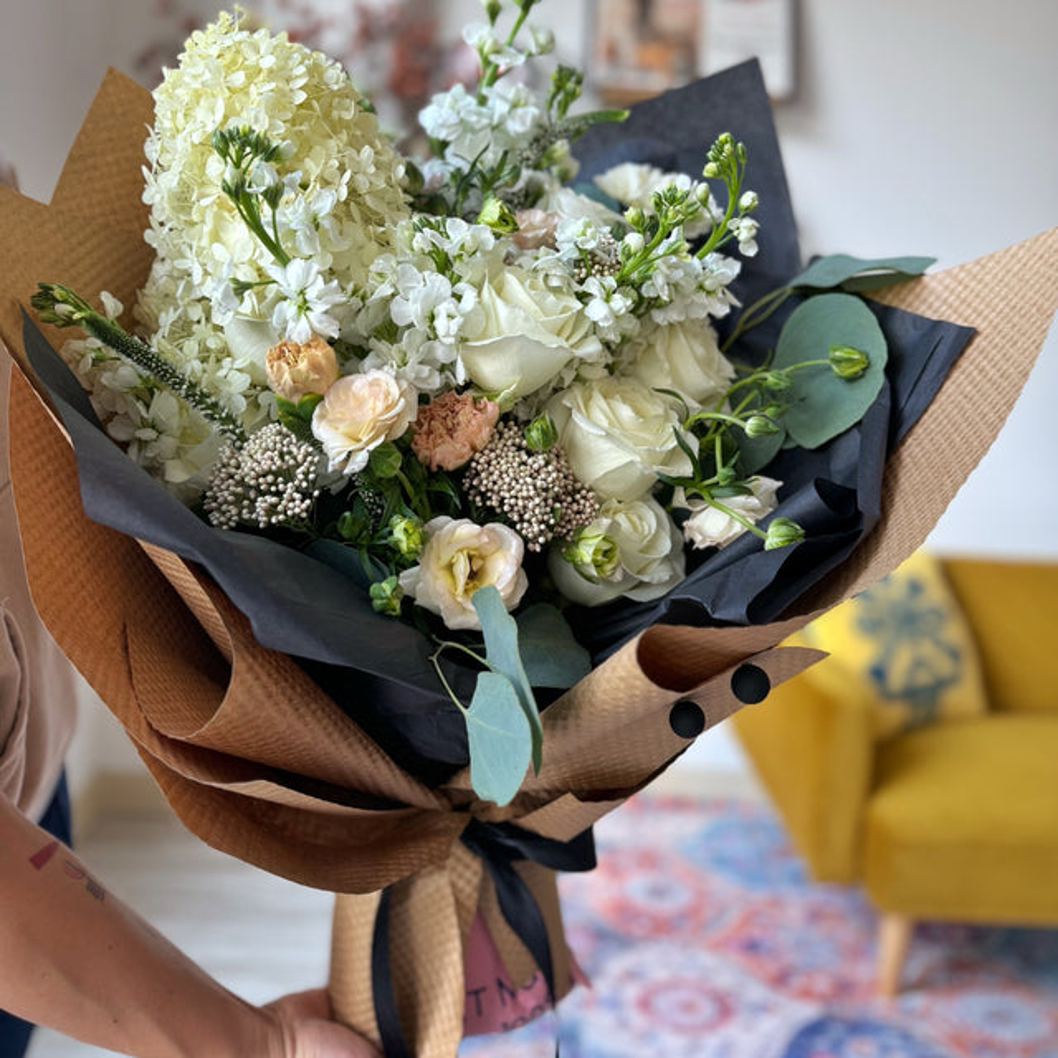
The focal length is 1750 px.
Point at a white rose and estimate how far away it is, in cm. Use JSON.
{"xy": [619, 435], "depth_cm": 79.0}
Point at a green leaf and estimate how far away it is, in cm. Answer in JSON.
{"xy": [508, 658], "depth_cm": 72.3}
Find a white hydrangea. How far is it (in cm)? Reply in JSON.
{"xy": [219, 238], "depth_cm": 78.5}
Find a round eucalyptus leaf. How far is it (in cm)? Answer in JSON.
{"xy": [819, 381], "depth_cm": 86.7}
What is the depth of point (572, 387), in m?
0.811
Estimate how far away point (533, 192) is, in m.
0.896
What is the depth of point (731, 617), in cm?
75.1
